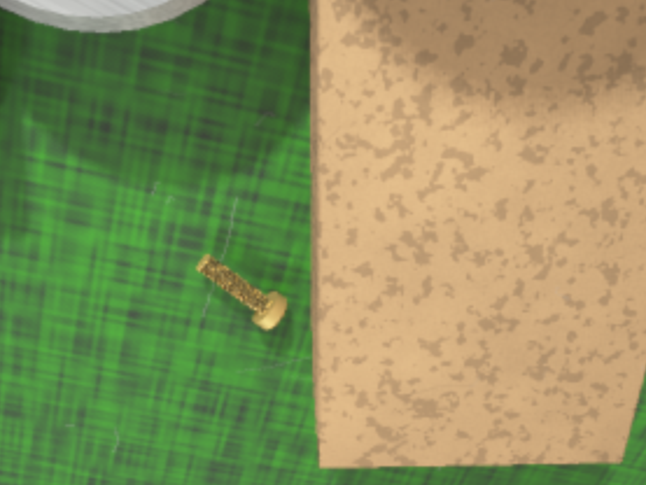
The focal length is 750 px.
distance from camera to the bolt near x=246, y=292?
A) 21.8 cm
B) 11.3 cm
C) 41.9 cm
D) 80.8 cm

A

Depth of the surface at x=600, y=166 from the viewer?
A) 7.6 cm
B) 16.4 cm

B

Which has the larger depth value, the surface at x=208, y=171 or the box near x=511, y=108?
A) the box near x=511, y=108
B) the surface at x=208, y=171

B

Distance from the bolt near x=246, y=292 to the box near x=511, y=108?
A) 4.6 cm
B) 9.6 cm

B

